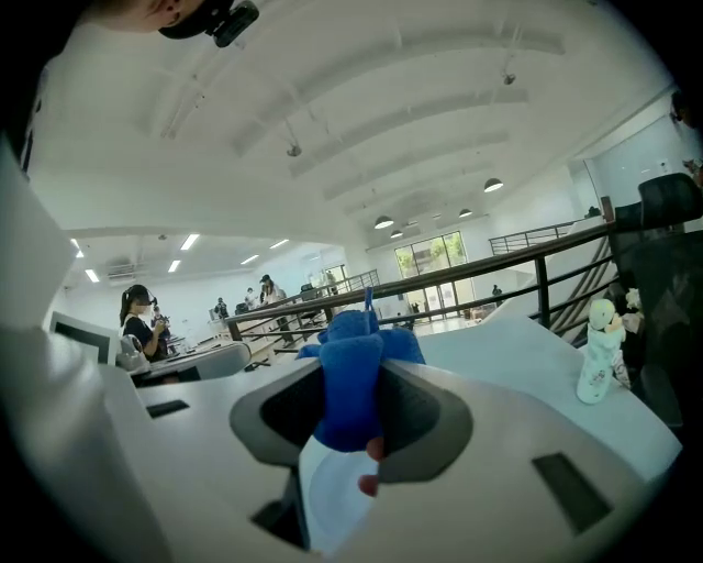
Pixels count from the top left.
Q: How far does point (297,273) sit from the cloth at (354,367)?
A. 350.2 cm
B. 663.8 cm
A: B.
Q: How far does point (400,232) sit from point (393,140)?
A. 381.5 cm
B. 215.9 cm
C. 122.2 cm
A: A.
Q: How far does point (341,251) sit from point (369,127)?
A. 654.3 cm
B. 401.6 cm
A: B.
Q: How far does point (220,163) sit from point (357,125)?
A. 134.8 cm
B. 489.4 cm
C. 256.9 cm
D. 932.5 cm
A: C.
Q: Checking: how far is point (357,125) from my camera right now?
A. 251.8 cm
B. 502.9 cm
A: A.
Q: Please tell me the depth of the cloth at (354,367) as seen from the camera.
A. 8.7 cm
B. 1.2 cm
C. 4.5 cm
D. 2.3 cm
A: A.
